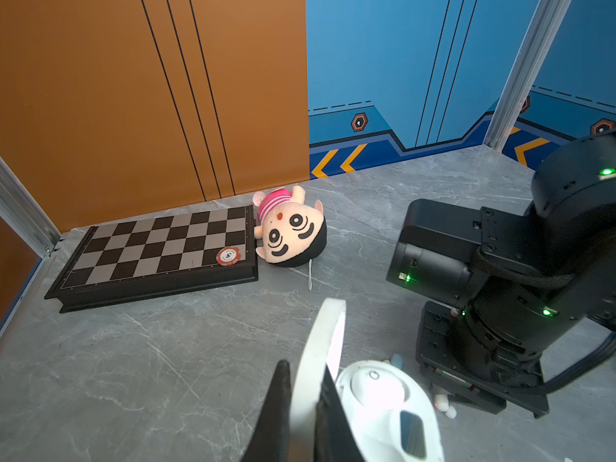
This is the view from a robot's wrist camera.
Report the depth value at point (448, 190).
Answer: 62.2 cm
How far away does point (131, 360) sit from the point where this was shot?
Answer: 35.1 cm
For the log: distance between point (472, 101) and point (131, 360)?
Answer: 93.8 cm
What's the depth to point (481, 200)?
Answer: 59.1 cm
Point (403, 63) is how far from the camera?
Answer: 60.0 cm
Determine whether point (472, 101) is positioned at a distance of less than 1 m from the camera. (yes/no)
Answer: Yes
